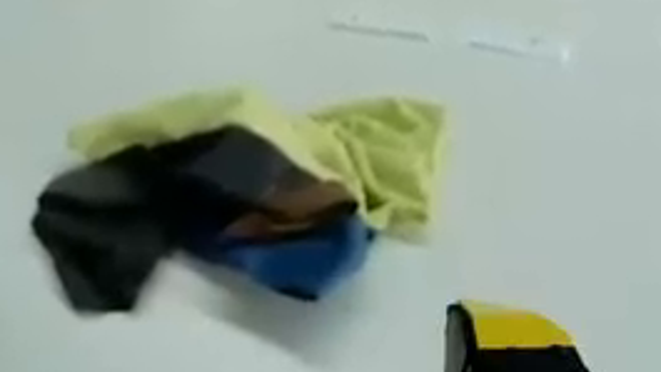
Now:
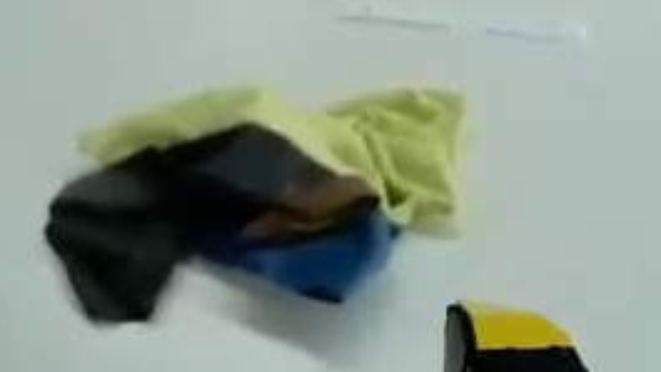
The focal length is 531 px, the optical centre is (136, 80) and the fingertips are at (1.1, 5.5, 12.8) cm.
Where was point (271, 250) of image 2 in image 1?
[252, 248]
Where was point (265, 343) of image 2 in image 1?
[245, 338]
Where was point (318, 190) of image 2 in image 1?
[298, 193]
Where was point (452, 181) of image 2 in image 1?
[428, 189]
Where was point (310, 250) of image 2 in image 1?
[290, 250]
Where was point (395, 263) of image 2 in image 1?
[370, 266]
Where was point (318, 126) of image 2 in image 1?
[301, 130]
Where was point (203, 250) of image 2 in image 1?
[186, 247]
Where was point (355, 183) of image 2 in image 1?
[335, 188]
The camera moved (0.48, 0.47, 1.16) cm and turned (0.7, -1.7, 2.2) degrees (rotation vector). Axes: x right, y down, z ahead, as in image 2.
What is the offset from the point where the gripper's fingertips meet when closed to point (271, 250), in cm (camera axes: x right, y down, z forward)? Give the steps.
Same point in image 1: (252, 248)
Lens distortion: small
With the camera's turn undone = (252, 248) rotated by (-0.7, 1.7, -2.2) degrees = (276, 251)
Parallax in x = 276 − 271 = 5 px, too small to triangulate
Depth ≈ 28.3 cm
Right of the camera ≈ 7.6 cm
Down from the camera ≈ 9.6 cm
Offset = (right, down, depth) − fingertips = (7.6, 9.6, 28.3) − (1.1, 5.5, 12.8) = (6.5, 4.1, 15.5) cm
Between the fingers? no
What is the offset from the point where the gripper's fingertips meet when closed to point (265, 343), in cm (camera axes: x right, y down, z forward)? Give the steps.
Same point in image 1: (245, 338)
Lens distortion: too large to triangulate
Depth ≈ 26.9 cm
Right of the camera ≈ 7.3 cm
Down from the camera ≈ 14.9 cm
Offset = (right, down, depth) − fingertips = (7.3, 14.9, 26.9) − (1.1, 5.5, 12.8) = (6.2, 9.4, 14.1) cm
Between the fingers? no
